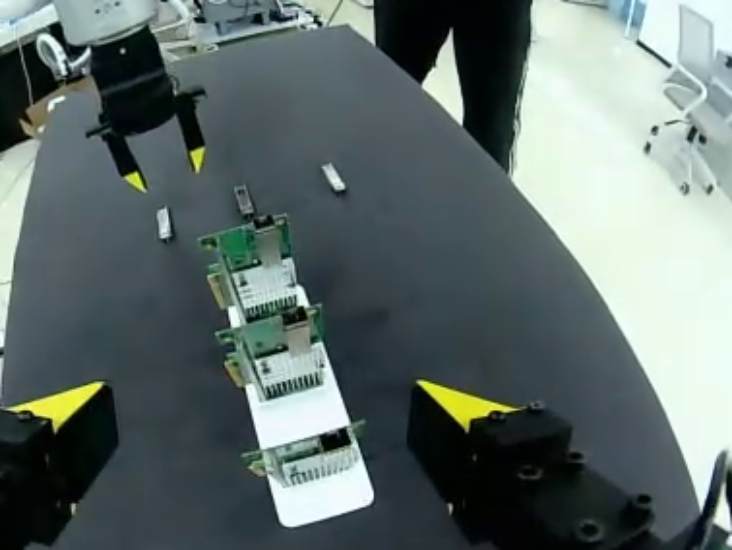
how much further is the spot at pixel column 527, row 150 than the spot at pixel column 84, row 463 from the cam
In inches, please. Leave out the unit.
66.9
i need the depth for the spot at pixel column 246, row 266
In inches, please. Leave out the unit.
11.8
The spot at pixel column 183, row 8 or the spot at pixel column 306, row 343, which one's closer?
spot at pixel column 306, row 343
